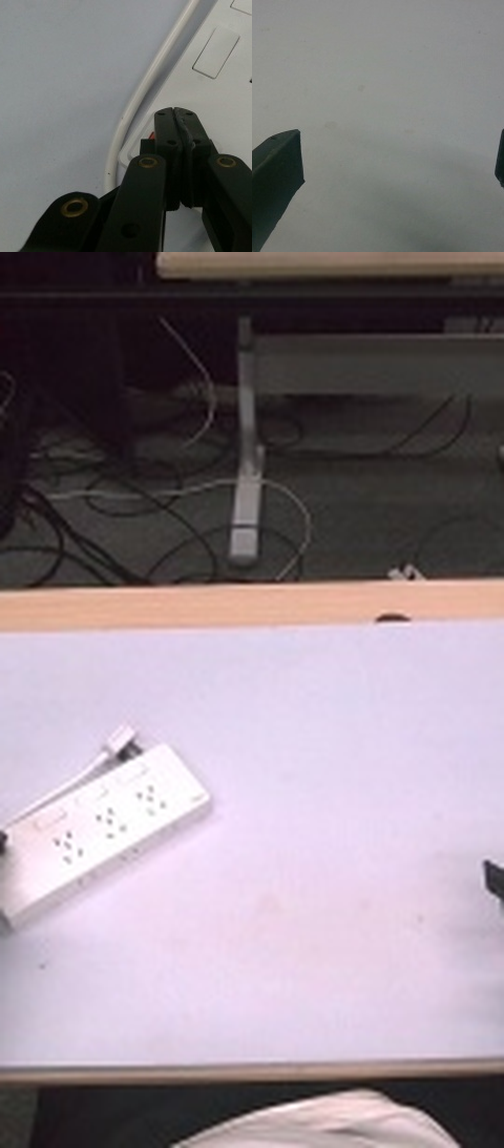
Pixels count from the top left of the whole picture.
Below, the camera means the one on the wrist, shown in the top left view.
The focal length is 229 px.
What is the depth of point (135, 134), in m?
0.109
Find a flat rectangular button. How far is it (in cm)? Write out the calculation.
Position in the image: (216, 51)
Edge pixels: (205, 46), (225, 57)
Span in the image = √((225 - 205)² + (57 - 46)²) = 23 px
True span ≈ 1.3 cm
Depth = focal length × true span / span in the image = 229 × 1.3 / 23 = 12.9 cm
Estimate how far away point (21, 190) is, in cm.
14.2
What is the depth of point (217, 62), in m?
0.121
